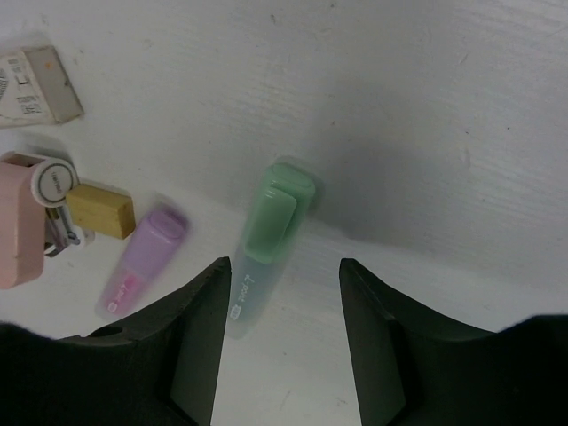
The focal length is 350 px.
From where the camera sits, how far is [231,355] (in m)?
0.24

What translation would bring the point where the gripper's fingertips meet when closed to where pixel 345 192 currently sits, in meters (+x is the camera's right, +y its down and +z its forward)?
(0.027, -0.033, 0.004)

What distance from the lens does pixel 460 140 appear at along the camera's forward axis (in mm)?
129

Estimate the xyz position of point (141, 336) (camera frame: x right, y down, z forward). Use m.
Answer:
(-0.030, 0.025, 0.071)

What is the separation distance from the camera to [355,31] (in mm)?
119

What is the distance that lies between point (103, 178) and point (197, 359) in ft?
0.43

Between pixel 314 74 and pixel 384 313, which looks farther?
pixel 314 74

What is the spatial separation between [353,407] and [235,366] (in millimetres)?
86

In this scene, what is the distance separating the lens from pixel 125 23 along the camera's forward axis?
139 mm

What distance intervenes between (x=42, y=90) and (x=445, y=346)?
177 mm

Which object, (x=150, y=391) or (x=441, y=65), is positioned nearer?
(x=150, y=391)

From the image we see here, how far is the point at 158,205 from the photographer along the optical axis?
0.18 meters

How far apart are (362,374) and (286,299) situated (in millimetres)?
90

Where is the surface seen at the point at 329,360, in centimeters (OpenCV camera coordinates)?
(2.6, 9.0, 21.5)

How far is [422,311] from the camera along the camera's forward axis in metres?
0.09

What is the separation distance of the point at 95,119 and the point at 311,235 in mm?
118

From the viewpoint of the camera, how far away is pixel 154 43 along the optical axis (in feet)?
0.46

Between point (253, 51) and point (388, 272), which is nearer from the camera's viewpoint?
point (253, 51)

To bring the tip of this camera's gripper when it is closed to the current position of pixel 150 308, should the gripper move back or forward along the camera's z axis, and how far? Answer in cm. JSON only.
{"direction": "back", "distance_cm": 5.4}

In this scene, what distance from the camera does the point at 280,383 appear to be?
0.795 ft

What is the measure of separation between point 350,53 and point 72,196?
156mm

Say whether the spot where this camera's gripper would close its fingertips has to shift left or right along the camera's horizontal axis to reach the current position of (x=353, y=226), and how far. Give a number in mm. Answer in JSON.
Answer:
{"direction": "right", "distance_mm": 32}

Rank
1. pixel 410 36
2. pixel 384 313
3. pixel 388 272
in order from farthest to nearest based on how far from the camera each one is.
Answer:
pixel 388 272 → pixel 410 36 → pixel 384 313

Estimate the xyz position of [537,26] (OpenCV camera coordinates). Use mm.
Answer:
(76, -58, 106)

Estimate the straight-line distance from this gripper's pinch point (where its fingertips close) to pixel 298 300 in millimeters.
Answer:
52

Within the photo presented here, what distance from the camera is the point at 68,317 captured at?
27.3 centimetres

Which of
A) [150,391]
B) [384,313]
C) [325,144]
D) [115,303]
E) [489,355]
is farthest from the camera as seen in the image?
[115,303]
